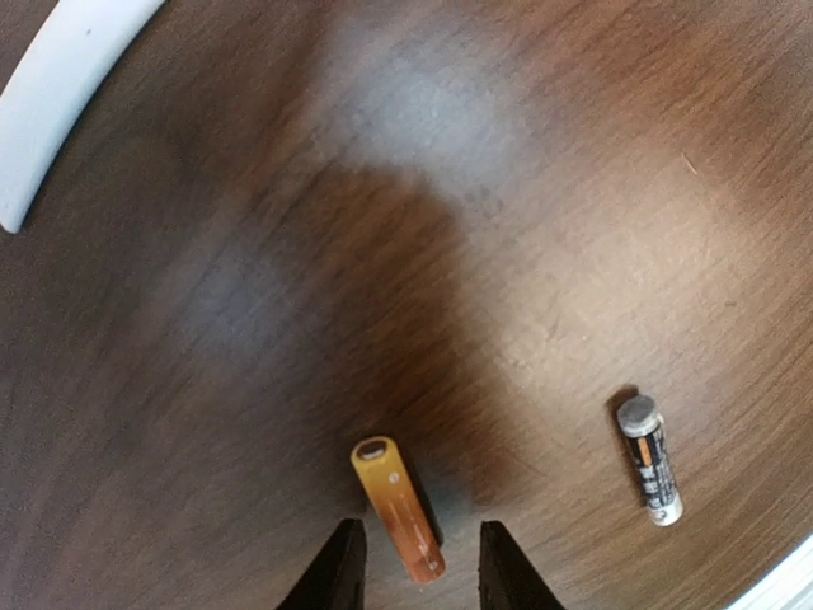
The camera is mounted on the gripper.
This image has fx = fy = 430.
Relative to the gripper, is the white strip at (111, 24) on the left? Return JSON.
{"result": true}
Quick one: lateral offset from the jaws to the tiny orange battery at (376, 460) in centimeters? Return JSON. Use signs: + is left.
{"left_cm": 1.0}
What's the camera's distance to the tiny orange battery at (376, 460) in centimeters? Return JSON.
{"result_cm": 8.7}
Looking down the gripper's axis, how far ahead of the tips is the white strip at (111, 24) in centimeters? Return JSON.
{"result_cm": 2.0}
